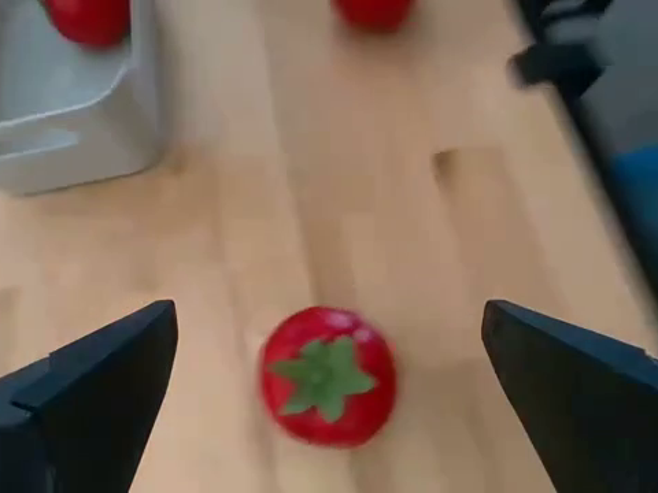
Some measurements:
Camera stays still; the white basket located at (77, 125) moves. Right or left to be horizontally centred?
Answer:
Right
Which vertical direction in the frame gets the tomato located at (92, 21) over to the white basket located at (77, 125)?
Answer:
Down
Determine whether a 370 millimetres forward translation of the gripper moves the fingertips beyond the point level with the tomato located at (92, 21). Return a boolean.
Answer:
True
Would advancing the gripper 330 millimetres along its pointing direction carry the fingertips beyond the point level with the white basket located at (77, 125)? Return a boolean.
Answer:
True
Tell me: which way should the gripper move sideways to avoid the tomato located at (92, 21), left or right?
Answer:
Right
